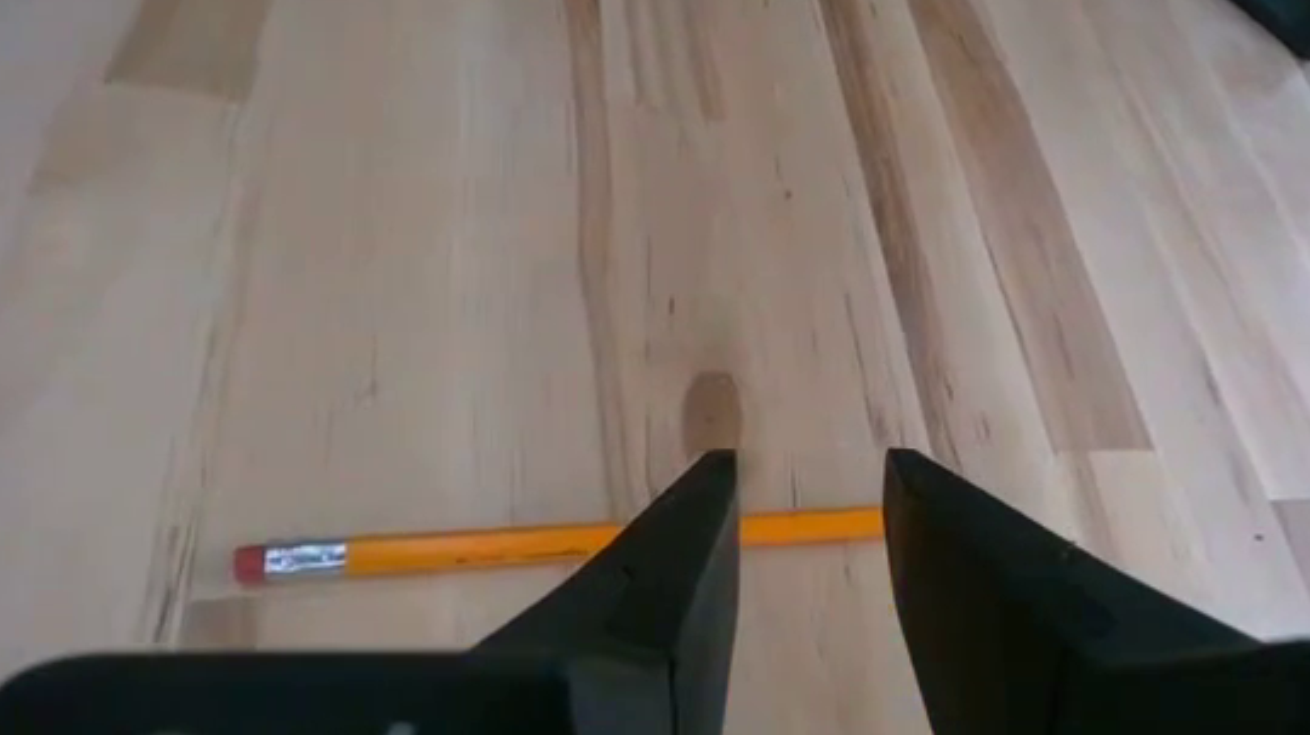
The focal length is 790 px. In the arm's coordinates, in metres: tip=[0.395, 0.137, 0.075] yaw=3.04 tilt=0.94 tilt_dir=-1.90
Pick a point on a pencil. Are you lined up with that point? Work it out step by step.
Pencil: at (479, 547)
Where the gripper would land, going straight down: (687, 608)
Error right in the picture ≈ -0.047 m
Error up in the picture ≈ 0.008 m
Picture right, in the arm's axes = (cos(yaw), sin(yaw)) = (cos(3.04), sin(3.04)) = (-0.995, 0.101)
Picture up, in the arm's axes = (-sin(yaw), cos(yaw)) = (-0.101, -0.995)
Move = error right × picture right + error up × picture up = -0.047 × (-0.995, 0.101) + 0.008 × (-0.101, -0.995) = (0.046, -0.013) m
New position = tip + move = (0.395, 0.137) + (0.046, -0.013) = (0.441, 0.124) m
Length of the move = √(0.046² + (-0.013)²) = 0.048 m
Lined up (within 0.02 m)? 0.048 ≥ 0.02, so no
